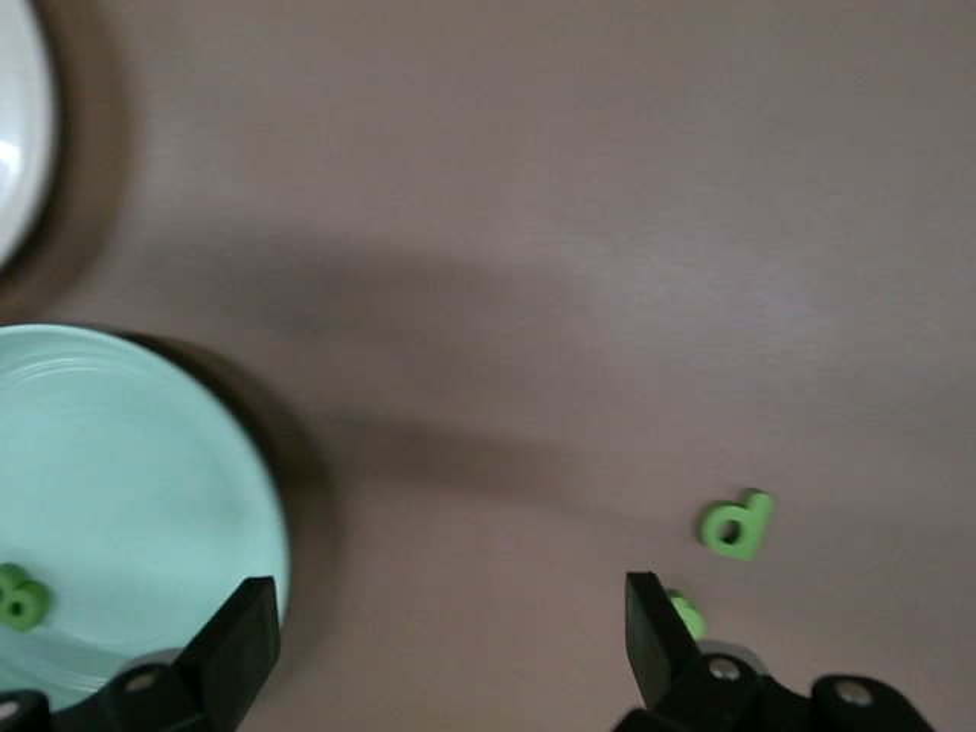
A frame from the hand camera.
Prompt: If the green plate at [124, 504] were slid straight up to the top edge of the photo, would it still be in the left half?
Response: yes

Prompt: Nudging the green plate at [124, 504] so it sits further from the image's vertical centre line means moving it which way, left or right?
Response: left

